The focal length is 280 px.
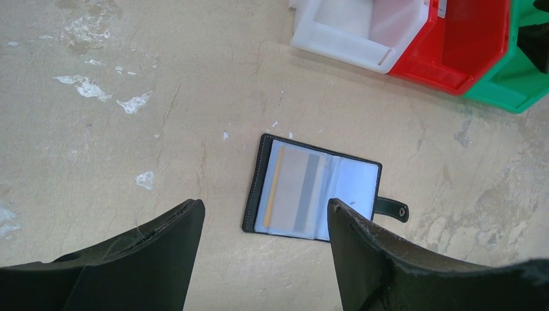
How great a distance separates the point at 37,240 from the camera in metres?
0.228

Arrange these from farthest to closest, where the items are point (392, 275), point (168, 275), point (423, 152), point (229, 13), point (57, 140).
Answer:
1. point (423, 152)
2. point (229, 13)
3. point (57, 140)
4. point (168, 275)
5. point (392, 275)

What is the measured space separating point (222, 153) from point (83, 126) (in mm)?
122

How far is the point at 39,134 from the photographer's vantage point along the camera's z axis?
0.227 meters

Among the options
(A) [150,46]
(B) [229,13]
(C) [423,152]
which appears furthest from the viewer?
(C) [423,152]

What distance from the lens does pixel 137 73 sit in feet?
0.827

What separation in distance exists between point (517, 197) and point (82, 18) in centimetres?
62.0

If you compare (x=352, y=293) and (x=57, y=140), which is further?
(x=57, y=140)

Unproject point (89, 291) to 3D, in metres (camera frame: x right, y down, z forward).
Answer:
(-0.040, 0.028, 0.058)

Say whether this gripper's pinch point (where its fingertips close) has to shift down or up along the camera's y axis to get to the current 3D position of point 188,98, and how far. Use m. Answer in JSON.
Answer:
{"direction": "up", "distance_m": 0.082}

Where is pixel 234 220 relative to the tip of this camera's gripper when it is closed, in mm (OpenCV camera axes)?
(-38, 39, 137)

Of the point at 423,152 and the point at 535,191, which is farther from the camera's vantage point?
the point at 535,191

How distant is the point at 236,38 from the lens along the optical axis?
283mm

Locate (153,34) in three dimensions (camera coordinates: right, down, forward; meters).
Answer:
(-0.117, -0.114, 0.256)

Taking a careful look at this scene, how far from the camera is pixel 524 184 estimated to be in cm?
45.0

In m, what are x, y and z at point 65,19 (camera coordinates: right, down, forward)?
(-0.180, -0.117, 0.232)

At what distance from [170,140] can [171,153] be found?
0.040 ft

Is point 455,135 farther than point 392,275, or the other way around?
point 455,135

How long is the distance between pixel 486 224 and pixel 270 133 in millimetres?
371

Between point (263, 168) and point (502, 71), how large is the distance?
15.66 inches

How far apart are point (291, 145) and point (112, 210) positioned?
0.180 m

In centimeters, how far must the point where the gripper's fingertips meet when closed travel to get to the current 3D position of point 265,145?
14.5

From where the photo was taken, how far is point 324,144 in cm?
32.1

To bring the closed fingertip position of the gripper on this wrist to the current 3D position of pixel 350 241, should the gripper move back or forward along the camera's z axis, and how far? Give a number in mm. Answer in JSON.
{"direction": "back", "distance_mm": 44}

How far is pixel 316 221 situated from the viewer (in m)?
0.307

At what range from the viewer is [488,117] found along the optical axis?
0.419 metres

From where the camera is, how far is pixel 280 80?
301 mm
